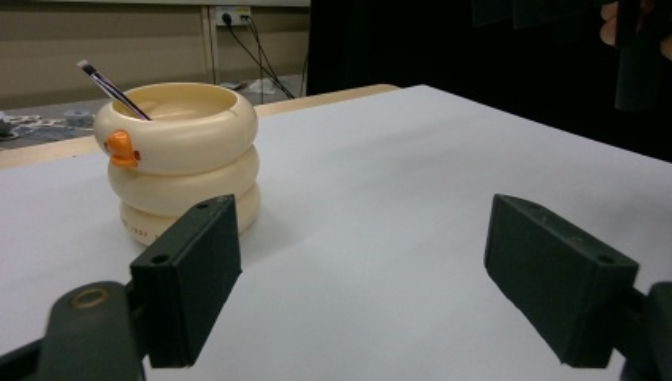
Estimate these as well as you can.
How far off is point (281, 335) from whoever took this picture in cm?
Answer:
20.4
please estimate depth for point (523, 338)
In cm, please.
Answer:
22.1
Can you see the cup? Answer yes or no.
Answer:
Yes.
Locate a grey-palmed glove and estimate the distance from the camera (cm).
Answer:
Not found.
